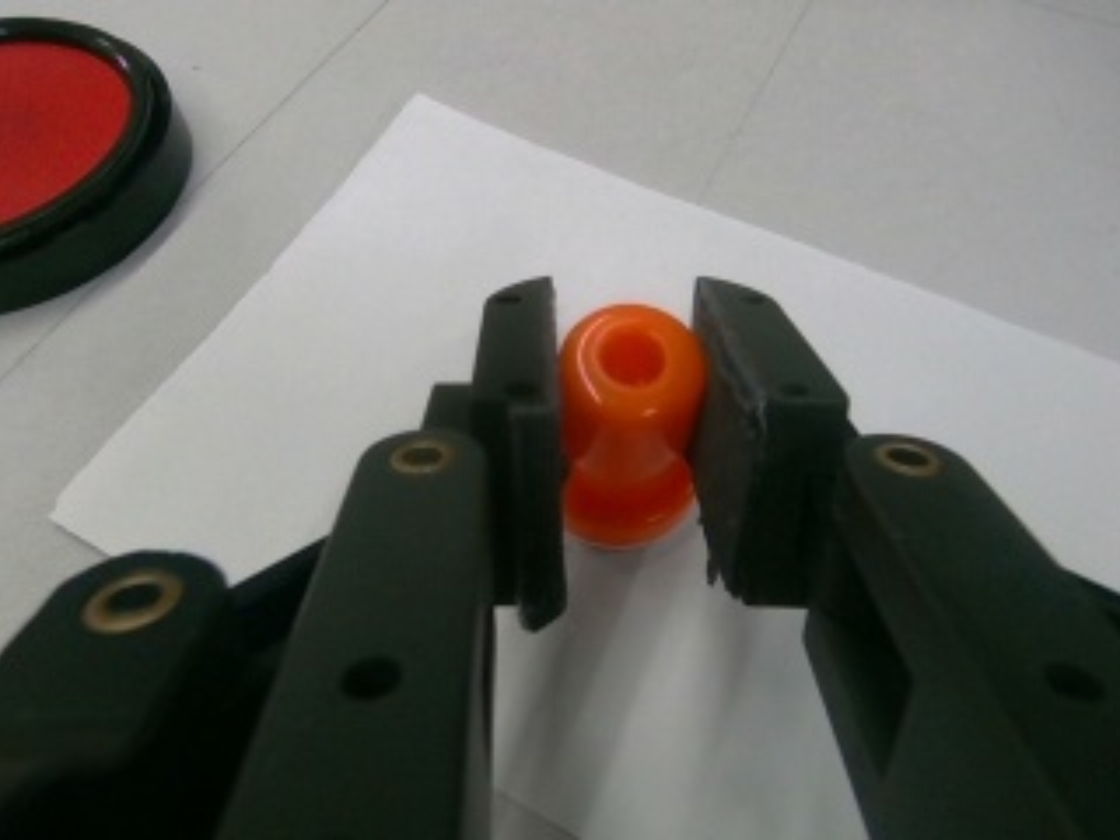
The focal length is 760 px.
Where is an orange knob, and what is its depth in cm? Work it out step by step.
Pixel: (628, 355)
Edge pixels: (631, 306), (631, 544)
Apparent span = 544 - 306 = 238 px
Actual span ≈ 3.3 cm
Distance = focal length * actual span / apparent span = 760 * 3.3 / 238 = 10.5 cm
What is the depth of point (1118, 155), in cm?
15.7
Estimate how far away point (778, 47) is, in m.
0.173
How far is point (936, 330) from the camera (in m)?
0.133
